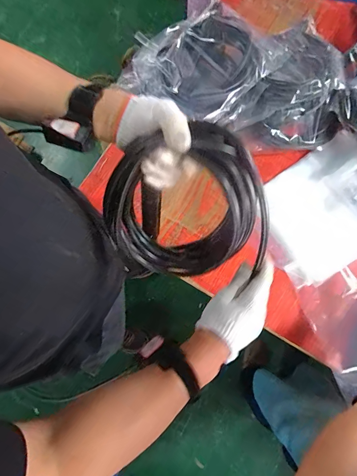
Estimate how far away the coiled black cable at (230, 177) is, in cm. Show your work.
Edges: (102, 204), (266, 204)
Real span ≈ 24.0 cm
Apparent span = 266 - 102 = 164 px
Focal length ≈ 310 px
Depth = focal length * real span / apparent span = 310 * 24.0 / 164 = 45.4 cm
